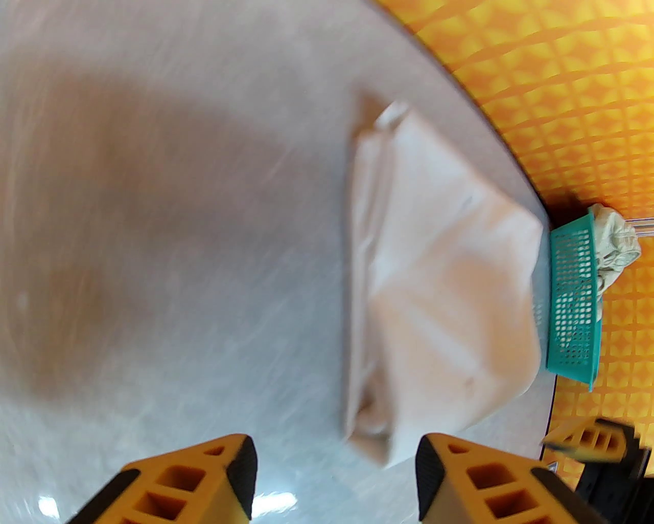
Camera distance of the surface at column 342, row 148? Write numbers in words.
One hundred ninety-nine millimetres
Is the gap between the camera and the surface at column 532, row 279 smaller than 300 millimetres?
No
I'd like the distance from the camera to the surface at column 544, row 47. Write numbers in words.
Two hundred forty-nine millimetres
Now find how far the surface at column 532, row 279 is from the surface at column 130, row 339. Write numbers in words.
Five hundred fifty-four millimetres
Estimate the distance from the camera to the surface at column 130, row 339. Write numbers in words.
One hundred fifteen millimetres
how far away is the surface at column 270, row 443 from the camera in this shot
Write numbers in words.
One hundred fifty-five millimetres
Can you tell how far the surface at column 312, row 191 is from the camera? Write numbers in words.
One hundred eighty-two millimetres
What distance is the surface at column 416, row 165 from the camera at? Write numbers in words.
Two hundred sixteen millimetres
